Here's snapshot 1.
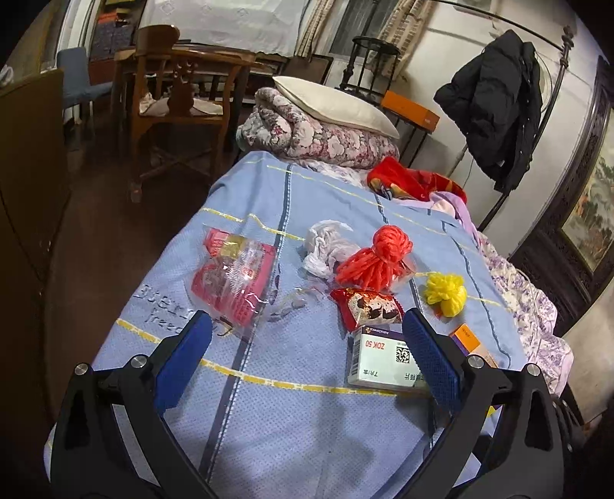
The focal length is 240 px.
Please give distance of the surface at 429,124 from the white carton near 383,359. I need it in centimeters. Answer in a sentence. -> It comes to 149.4 cm.
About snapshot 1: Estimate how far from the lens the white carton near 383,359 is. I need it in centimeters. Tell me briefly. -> 15.4 cm from the camera.
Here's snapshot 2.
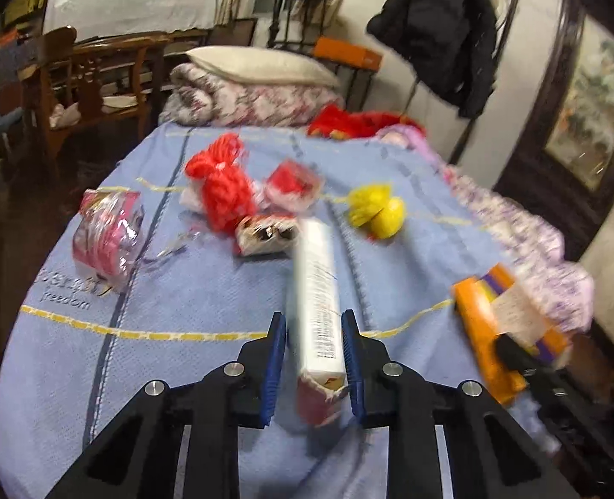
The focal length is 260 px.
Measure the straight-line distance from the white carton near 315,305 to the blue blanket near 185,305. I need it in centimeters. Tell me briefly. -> Around 9.1 cm.
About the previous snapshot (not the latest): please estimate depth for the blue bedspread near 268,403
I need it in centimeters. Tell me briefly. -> About 12.9 cm from the camera.
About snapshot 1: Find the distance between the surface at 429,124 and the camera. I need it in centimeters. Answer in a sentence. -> It's about 117.8 cm away.
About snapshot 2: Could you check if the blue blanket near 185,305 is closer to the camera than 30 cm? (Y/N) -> Y.
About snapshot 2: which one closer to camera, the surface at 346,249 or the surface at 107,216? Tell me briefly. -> the surface at 107,216
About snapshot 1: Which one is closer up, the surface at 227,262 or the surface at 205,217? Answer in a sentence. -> The surface at 227,262 sits closer.
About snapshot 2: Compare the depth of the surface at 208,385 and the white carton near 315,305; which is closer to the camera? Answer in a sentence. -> That's the surface at 208,385.
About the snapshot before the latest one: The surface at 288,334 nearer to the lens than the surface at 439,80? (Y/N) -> Y.
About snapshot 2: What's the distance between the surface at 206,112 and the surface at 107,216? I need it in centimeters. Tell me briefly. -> Close to 81.0 cm.
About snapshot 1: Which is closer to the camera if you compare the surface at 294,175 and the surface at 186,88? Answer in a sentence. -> It looks like the surface at 294,175 is nearer.
